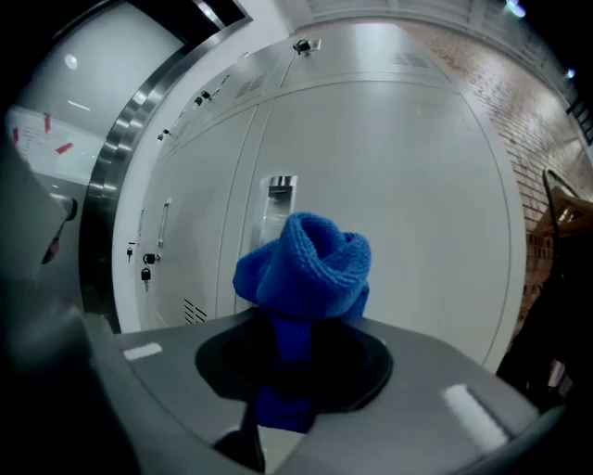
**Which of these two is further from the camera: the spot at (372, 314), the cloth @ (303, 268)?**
the spot at (372, 314)

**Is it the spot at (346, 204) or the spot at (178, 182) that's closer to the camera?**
the spot at (346, 204)

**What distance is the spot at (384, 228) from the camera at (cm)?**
9.3 cm

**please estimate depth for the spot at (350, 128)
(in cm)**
11.1 cm

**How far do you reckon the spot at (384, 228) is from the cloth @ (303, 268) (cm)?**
7.5 cm

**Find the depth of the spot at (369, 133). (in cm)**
10.4 cm

